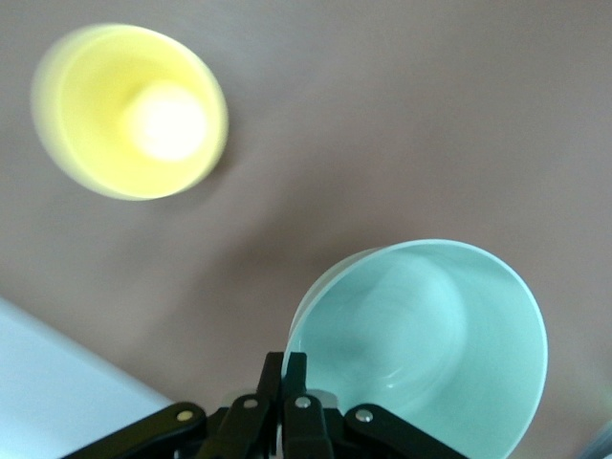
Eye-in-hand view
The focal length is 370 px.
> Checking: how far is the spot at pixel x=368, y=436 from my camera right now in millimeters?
100 mm
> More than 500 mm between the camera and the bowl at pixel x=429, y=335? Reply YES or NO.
NO
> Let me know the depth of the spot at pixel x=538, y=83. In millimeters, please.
274 mm
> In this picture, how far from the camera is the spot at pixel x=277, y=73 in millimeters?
238 mm
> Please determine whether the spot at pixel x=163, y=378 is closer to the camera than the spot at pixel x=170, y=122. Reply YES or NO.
NO
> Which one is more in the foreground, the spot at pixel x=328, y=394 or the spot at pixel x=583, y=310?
the spot at pixel x=328, y=394
